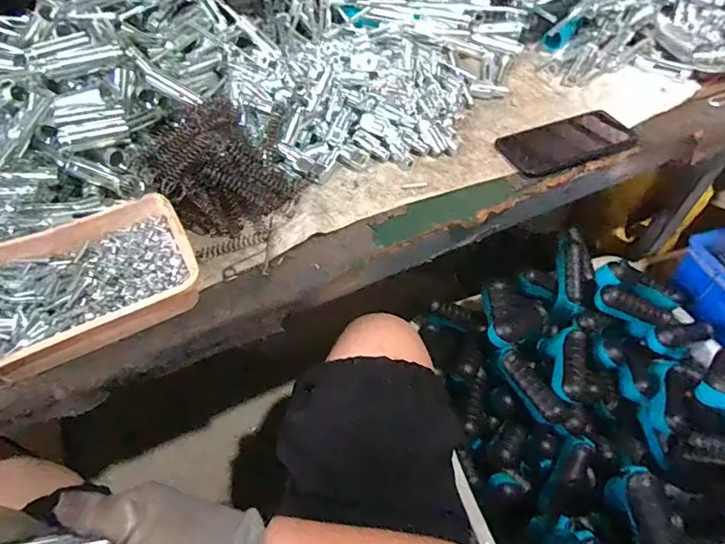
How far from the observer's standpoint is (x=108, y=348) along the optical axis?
1.480 ft

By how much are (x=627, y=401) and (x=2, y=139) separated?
34.09 inches

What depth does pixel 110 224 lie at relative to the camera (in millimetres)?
507

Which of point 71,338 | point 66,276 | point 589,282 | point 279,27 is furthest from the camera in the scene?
point 589,282

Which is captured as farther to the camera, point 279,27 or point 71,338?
point 279,27

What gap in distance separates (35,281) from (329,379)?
32.3 centimetres

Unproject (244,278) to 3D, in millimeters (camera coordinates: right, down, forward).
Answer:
(-122, 7, 496)

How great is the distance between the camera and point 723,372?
57.5cm

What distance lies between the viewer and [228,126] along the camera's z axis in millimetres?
536

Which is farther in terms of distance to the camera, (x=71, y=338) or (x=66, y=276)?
(x=66, y=276)

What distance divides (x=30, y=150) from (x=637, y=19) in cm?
85.9

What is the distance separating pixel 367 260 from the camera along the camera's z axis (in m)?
0.520

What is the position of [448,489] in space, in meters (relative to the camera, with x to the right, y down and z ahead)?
(0.095, 0.242, 0.548)

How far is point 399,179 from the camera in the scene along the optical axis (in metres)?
0.585

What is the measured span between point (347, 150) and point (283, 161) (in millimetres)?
84

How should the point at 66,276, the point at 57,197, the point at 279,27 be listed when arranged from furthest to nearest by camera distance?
1. the point at 279,27
2. the point at 57,197
3. the point at 66,276

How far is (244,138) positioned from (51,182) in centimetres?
22.6

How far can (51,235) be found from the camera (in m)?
0.490

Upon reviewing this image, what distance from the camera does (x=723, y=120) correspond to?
661 mm

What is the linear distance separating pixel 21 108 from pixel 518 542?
0.779 m

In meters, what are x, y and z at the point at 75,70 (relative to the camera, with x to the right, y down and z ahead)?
(-0.340, -0.238, 0.561)

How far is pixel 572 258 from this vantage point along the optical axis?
2.516 ft

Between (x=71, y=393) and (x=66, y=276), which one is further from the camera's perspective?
(x=66, y=276)
